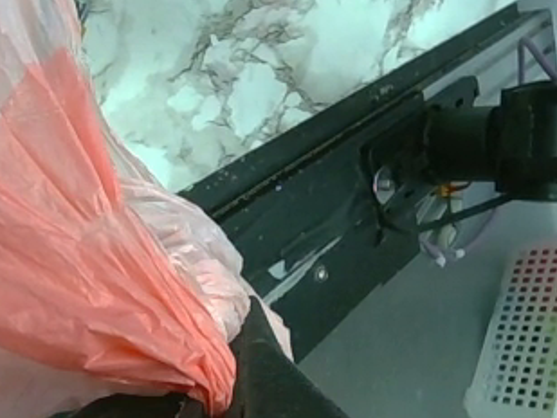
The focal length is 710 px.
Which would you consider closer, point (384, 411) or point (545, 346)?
point (384, 411)

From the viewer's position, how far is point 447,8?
25.24 inches

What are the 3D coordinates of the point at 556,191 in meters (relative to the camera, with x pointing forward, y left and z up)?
(0.527, -0.205, 0.013)

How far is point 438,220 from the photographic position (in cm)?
61.9

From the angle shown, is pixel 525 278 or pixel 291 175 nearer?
pixel 291 175

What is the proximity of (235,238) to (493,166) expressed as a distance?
0.225m

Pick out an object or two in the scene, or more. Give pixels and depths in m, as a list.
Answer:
- white basket [543,339]: 0.662 m

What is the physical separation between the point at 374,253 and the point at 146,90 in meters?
0.249

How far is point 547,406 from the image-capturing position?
62.1 cm

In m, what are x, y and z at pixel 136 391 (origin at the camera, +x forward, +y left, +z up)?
(0.091, 0.019, -0.024)

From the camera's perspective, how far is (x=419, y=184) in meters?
0.594

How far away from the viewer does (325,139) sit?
1.668ft

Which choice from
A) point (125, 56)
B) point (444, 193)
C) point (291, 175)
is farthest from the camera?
point (444, 193)

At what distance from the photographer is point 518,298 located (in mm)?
713

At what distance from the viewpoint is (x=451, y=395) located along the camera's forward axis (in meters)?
0.673

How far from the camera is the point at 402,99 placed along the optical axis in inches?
23.10

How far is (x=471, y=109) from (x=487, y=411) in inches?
11.55
